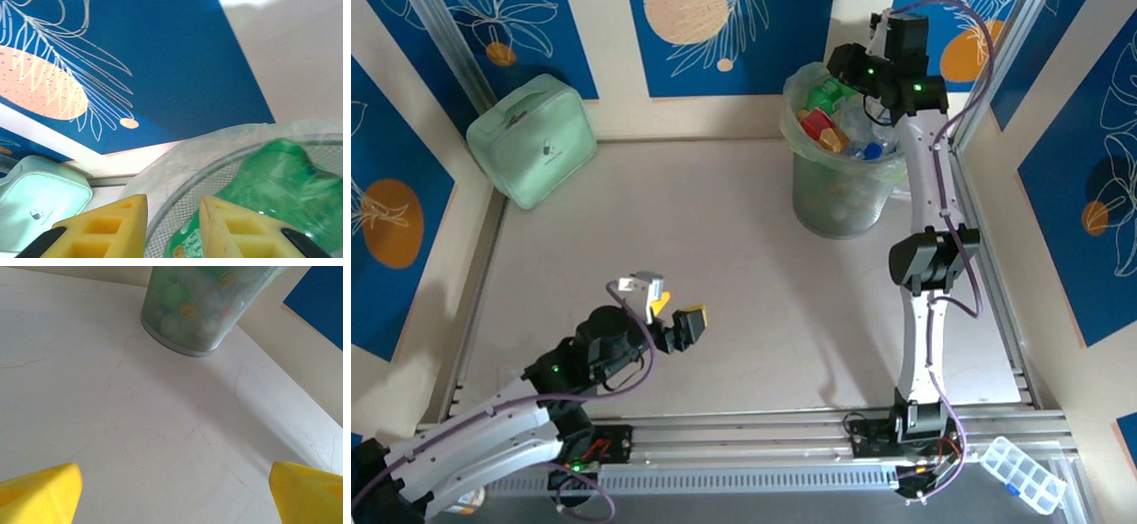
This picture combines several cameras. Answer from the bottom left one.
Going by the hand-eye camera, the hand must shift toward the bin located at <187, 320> up.
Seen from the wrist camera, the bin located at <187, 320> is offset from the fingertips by 2.7 centimetres right.
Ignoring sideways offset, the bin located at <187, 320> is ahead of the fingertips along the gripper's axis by 37.5 centimetres.
